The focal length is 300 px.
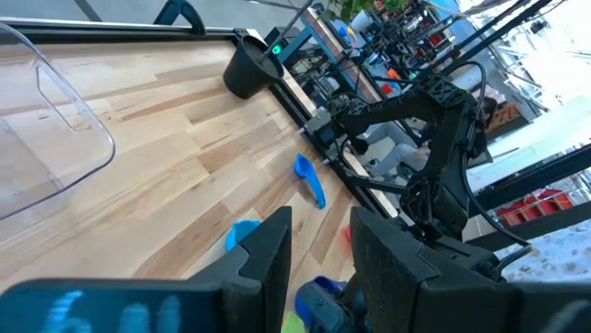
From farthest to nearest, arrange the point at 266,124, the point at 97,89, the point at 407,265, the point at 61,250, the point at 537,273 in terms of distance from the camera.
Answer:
the point at 537,273, the point at 266,124, the point at 97,89, the point at 61,250, the point at 407,265

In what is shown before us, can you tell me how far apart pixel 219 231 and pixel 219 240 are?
15 millimetres

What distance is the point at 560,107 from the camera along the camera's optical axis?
4339mm

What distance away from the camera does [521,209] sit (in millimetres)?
6339

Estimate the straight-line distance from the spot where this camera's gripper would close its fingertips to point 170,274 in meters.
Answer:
0.329

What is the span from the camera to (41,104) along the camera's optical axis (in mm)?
363

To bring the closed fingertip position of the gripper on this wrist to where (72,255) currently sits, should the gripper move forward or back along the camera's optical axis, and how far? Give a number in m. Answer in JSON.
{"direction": "forward", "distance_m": 0.198}

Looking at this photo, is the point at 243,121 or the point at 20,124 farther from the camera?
the point at 243,121

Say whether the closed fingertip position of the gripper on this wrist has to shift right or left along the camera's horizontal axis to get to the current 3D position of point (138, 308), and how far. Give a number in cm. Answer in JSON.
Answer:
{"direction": "left", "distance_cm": 2.9}

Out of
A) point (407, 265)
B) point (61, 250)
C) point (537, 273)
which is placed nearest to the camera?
point (407, 265)

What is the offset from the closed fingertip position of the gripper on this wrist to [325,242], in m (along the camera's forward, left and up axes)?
(0.524, -0.050, -0.137)

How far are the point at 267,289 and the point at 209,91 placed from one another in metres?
0.612

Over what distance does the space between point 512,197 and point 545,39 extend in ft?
16.815

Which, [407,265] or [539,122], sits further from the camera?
[539,122]

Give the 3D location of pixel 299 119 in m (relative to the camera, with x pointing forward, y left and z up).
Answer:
(0.820, -0.007, 0.134)

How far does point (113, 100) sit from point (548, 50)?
572.6 centimetres

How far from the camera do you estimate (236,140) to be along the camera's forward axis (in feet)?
1.965

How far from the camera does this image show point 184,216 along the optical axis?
425mm

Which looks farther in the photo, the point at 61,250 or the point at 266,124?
the point at 266,124

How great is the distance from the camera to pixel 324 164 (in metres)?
0.816

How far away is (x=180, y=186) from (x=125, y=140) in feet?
0.326

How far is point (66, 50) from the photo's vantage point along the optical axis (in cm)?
42.8

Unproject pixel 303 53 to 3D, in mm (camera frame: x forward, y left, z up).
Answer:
(2002, -41, 775)

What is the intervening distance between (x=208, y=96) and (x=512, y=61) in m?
5.493

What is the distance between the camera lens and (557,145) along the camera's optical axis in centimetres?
438.4

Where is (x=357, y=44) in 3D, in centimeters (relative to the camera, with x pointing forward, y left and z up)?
(206.6, -42.0, 85.9)

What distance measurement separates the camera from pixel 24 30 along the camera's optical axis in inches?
15.09
